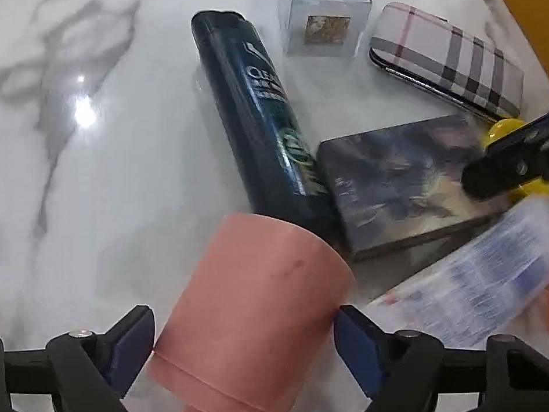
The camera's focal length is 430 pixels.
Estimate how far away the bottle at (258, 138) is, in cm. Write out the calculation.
True span ≈ 3.5 cm
Edge pixels: (231, 151), (297, 121)
Span in the image = √((297 − 231)² + (151 − 121)²) = 72 px
Distance = focal length × true span ÷ span in the image = 430 × 3.5 ÷ 72 = 20.9 cm
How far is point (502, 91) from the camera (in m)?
0.227
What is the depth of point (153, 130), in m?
0.234
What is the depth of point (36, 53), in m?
0.259
